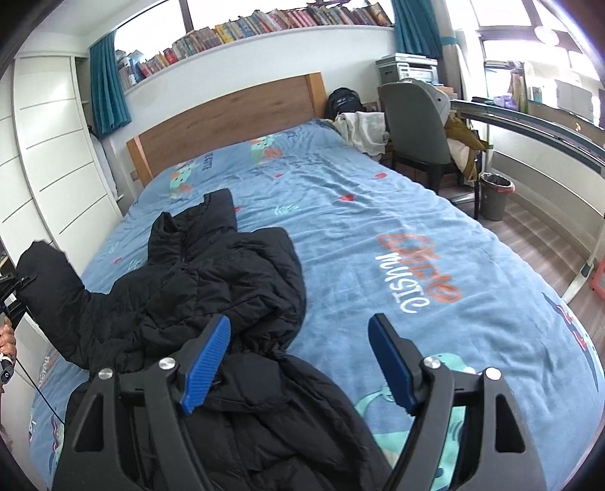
depth of pixel (166,168)
Roughly 1.54 meters.

Does pixel (444,109) fall at a range of less than 0.6 meters from the camera?
no

How far apart are pixel (230,394) and pixel (261,60) in real space, point to point?
Just about 1.87 meters.

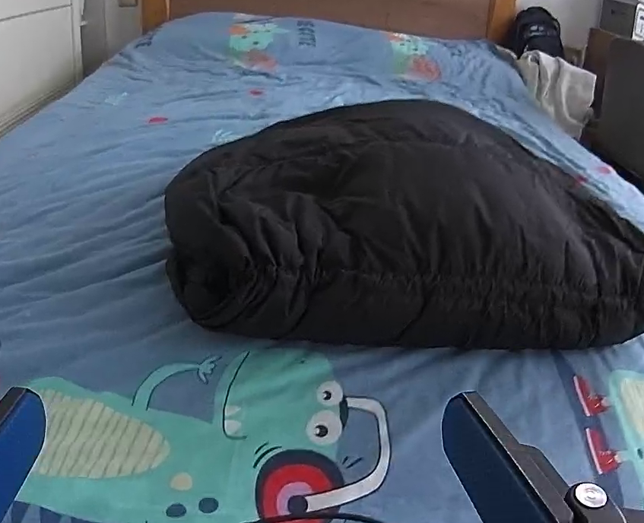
depth of pixel (80,155)
Roughly 0.71 meters.

Does pixel (103,456) fall at a range of less than 0.16 meters from the camera?
no

How far apart are pixel (94,415) and pixel (366,93) in real space, point to point?
Just about 1.09 meters.

